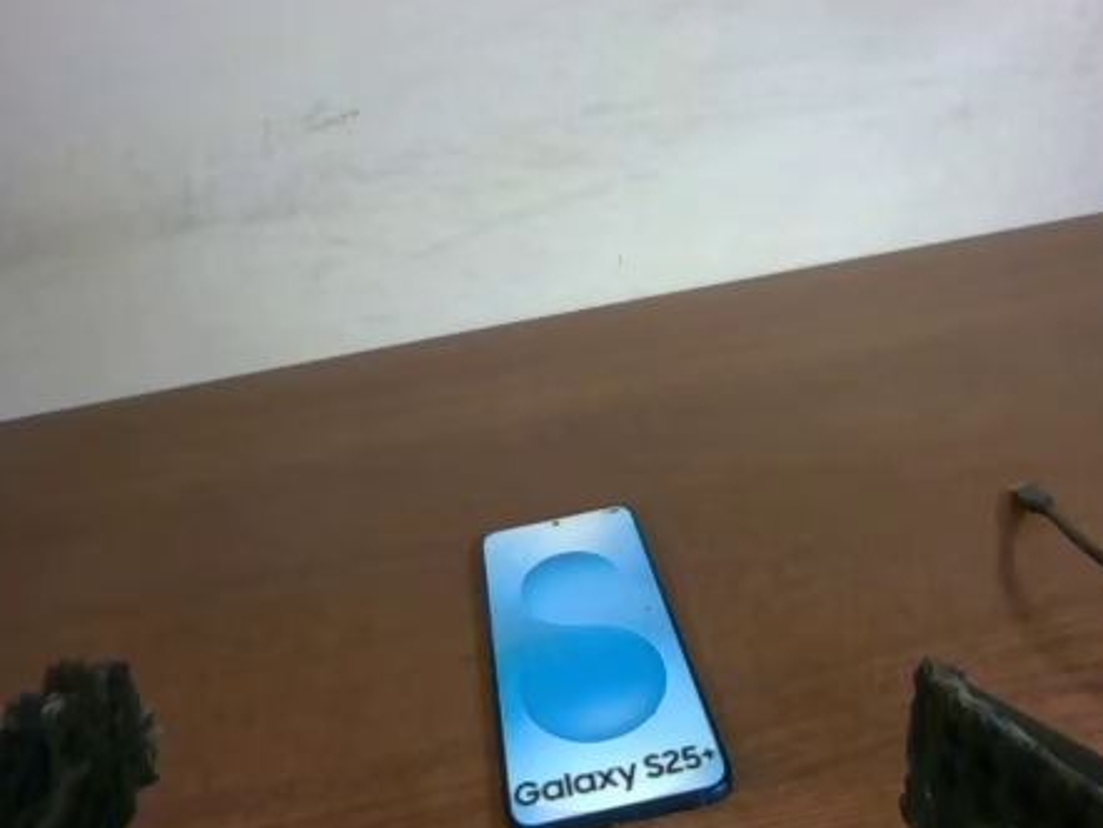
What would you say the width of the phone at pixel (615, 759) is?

approx. 7.2 cm

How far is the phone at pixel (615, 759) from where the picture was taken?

approx. 27.4 cm

